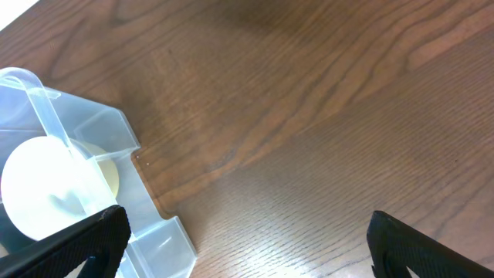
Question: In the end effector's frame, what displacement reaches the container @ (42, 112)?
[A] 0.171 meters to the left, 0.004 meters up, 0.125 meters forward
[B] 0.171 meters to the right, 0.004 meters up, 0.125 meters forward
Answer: A

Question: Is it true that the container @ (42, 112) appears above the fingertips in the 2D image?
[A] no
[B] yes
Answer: B

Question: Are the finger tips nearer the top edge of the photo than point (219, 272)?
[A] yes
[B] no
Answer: A

